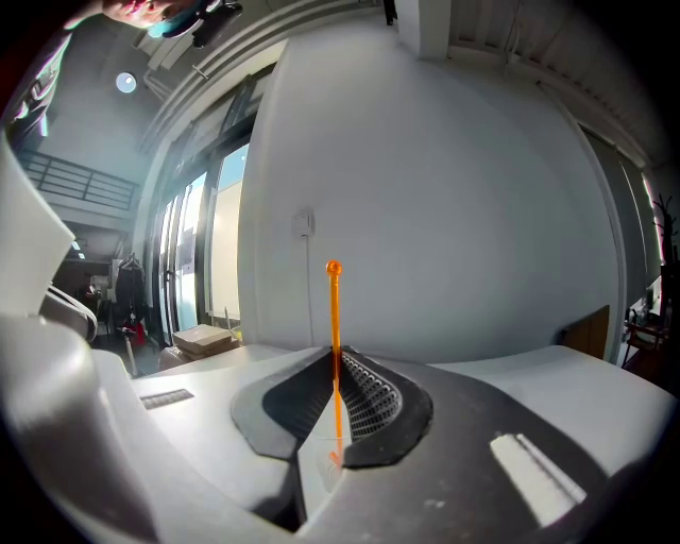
What's the camera's distance to the surface at (444, 143), in inches? roughly 19.3 in
What's the depth to the surface at (313, 168), in inches? roughly 25.4 in
How far does the surface at (442, 222) lie from the point of view of this shot, in inches? roughly 19.6 in
Tell me the distance from the viewpoint to the surface at (306, 176). In inches, please. roughly 25.7 in
